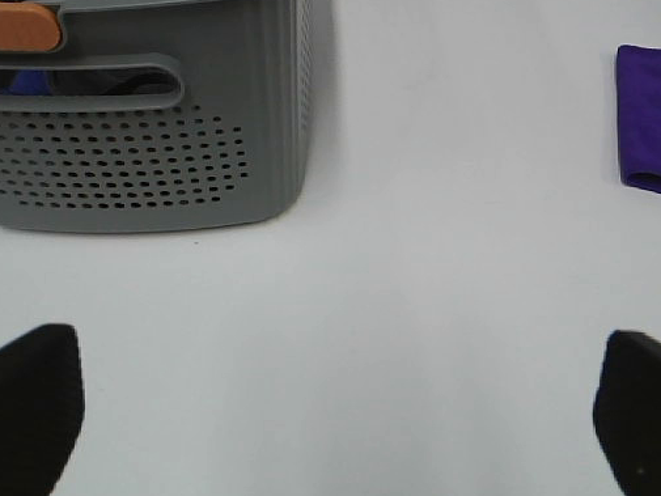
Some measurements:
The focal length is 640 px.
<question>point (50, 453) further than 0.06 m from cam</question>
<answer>yep</answer>
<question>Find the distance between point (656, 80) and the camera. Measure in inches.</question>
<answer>approx. 20.2 in</answer>
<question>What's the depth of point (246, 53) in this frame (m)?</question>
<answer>approx. 0.321 m</answer>
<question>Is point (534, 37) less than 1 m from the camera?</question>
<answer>yep</answer>
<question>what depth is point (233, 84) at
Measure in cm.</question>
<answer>approx. 33.7 cm</answer>
